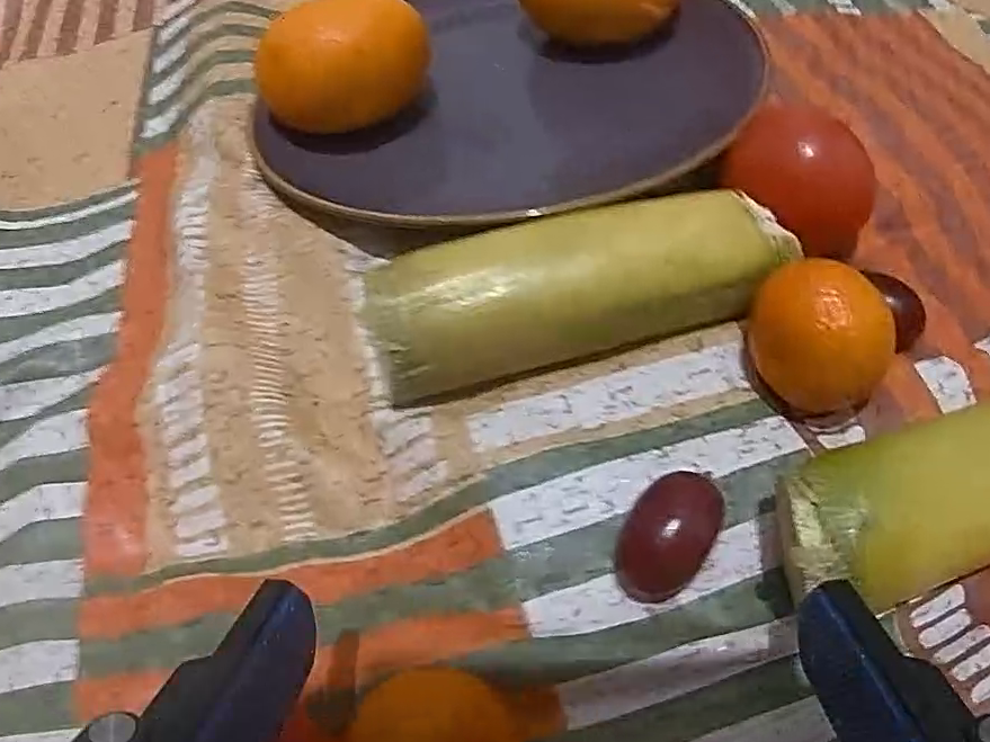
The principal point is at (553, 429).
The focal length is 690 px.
**Please state where the dark red grape is relative to the camera as three numbers (x, y, z) in centimetres, using axes x forward, y left, z up.**
[13.8, -2.3, -2.7]

